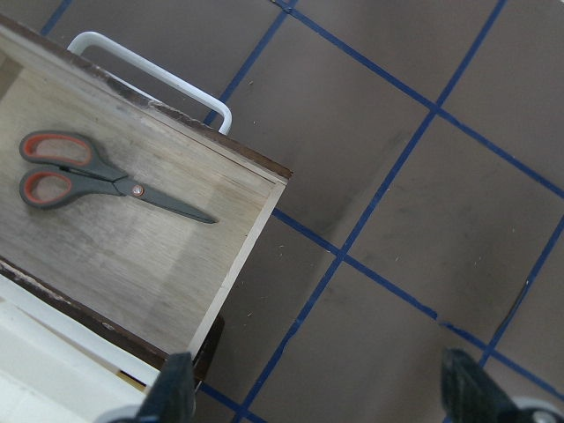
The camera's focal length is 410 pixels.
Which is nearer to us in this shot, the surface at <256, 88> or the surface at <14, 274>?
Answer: The surface at <14, 274>
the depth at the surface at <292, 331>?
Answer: 532 millimetres
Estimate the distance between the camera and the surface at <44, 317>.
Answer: 288 millimetres
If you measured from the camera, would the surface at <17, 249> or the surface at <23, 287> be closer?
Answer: The surface at <23, 287>
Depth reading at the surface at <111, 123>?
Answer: 414 millimetres
